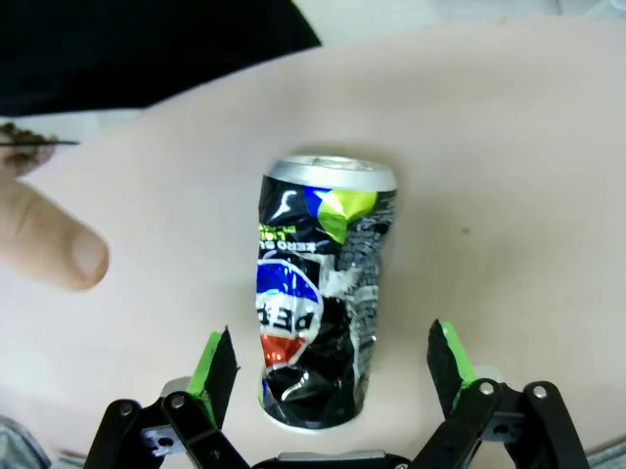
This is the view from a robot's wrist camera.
- What's the length of the vector from the spot at (268, 335) to the dented dark can near (318, 304)? No need to be exact. Answer in a sentence.
- The distance from the spot at (268, 335) to the dented dark can near (318, 304) is 1 inch.
- What distance is the dented dark can near (318, 304) from the camera at? No need to be exact. Answer in a sentence.
- By my estimate, the dented dark can near (318, 304) is 5 inches from the camera.
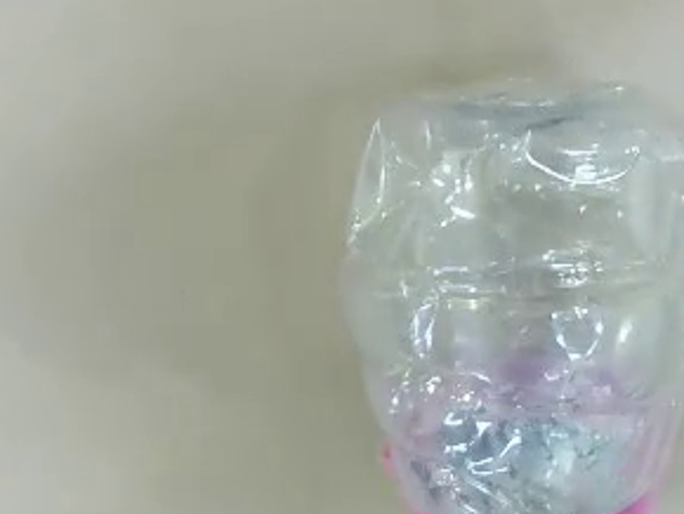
- What's the length of the vector from the spot at (24, 302) to the spot at (590, 456)? No need to be exact. Answer in a sentence.
- The distance from the spot at (24, 302) to the spot at (590, 456) is 5 inches.
- What distance is the spot at (147, 121) from the camera at? No need to be exact. Answer in a sentence.
- By my estimate, the spot at (147, 121) is 6 inches from the camera.
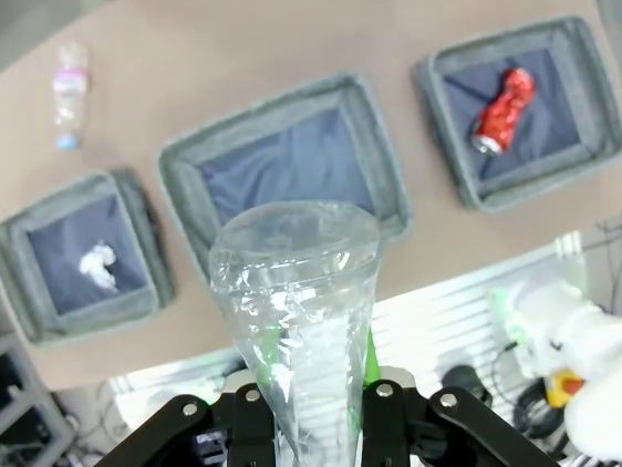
- What's the length of the vector from the spot at (301, 123) to the spot at (21, 458)? No need to be exact. Answer in a sentence.
- The distance from the spot at (301, 123) to the spot at (21, 458) is 93 inches.
- What distance is the spot at (96, 116) from the camera at? No need to be exact. Answer in a sentence.
- By my estimate, the spot at (96, 116) is 22 inches from the camera.
